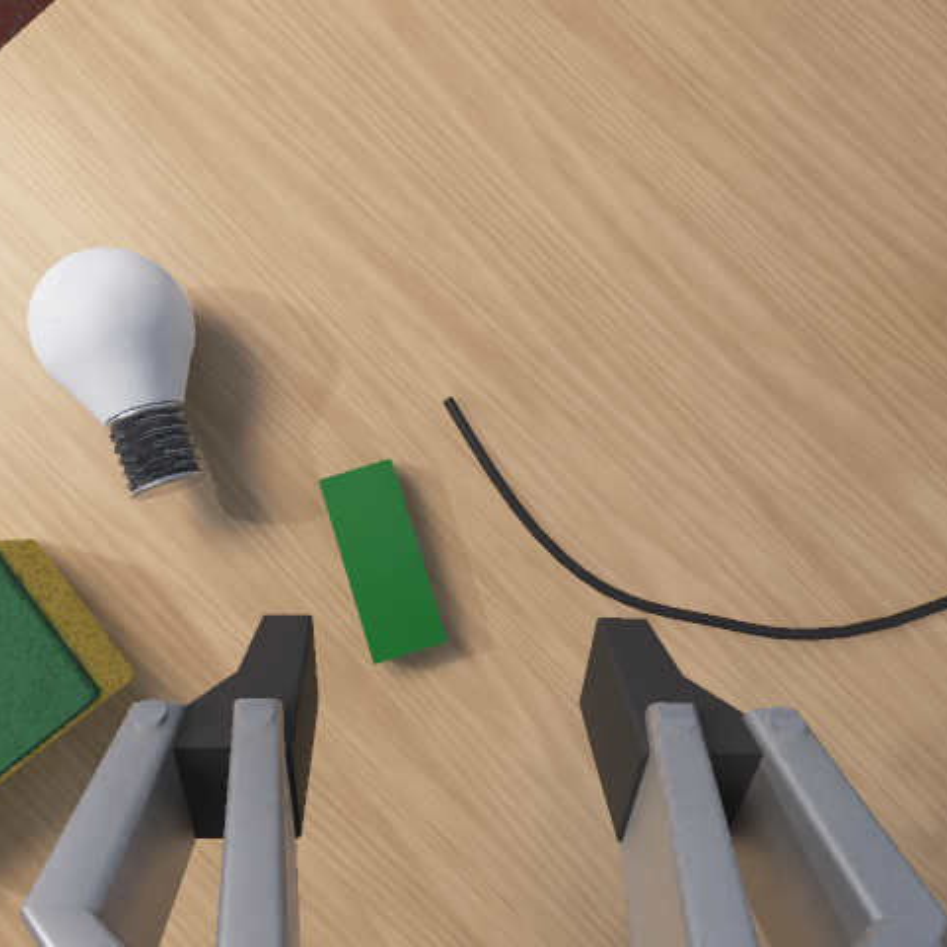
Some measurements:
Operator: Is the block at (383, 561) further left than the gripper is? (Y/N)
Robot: Y
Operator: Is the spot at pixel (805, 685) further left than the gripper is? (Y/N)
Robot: N
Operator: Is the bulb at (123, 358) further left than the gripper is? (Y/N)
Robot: Y
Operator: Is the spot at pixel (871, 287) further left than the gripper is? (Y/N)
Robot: N
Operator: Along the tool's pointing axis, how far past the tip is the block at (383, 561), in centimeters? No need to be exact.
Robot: 10 centimeters
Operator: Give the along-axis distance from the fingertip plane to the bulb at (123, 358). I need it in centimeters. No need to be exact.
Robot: 11 centimeters
